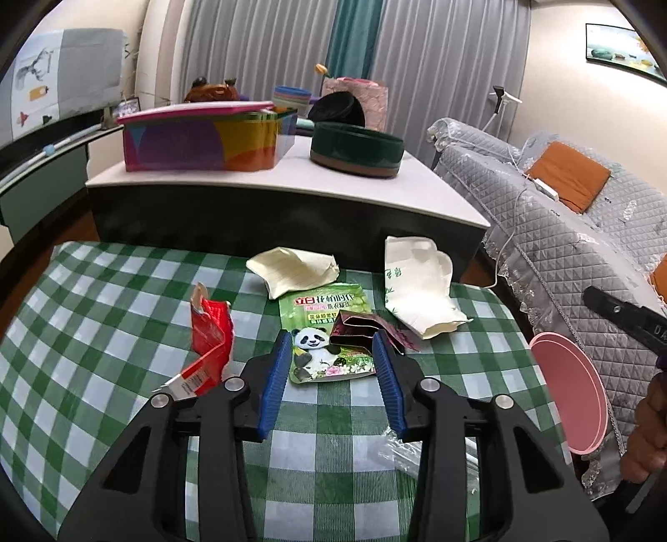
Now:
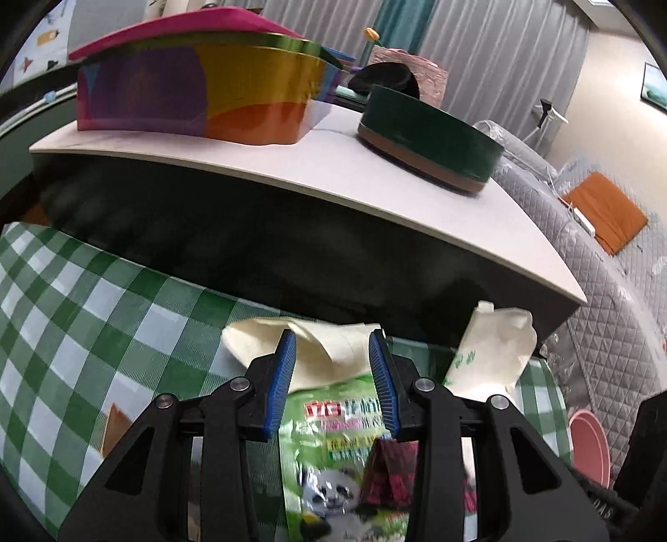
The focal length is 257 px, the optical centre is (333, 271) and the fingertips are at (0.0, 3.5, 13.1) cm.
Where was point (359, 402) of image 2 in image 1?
[326, 296]
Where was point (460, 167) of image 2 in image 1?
[380, 164]
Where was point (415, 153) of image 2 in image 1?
[349, 162]
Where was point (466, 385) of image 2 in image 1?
[403, 294]
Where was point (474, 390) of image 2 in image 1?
[410, 297]
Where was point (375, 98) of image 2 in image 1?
[318, 133]
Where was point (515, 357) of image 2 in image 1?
[437, 275]
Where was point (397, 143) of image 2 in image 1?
[336, 159]
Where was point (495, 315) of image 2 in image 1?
[401, 241]
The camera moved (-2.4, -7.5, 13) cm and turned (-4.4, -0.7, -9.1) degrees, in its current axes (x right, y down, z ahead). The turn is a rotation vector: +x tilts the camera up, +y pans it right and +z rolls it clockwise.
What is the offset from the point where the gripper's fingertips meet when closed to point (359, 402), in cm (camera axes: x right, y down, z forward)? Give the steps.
Match in image 1: (326, 296)
Lens distortion: too large to triangulate
Estimated depth ~ 14.3 cm
Right of the camera ~ 1.6 cm
Down from the camera ~ 8.0 cm
Offset = (right, down, depth) - fingertips = (1.6, 8.0, 14.3) - (0.0, 3.5, 13.1) = (1.6, 4.5, 1.2) cm
Between the fingers? no
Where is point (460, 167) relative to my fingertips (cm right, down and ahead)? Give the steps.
Match in image 1: (380, 164)
Lens distortion: too large to triangulate
Estimated depth ~ 17.8 cm
Right of the camera ~ 10.3 cm
Down from the camera ~ -8.5 cm
Offset = (right, down, depth) - fingertips = (10.3, -8.5, 17.8) - (0.0, 3.5, 13.1) = (10.3, -12.0, 4.7) cm
Between the fingers? no
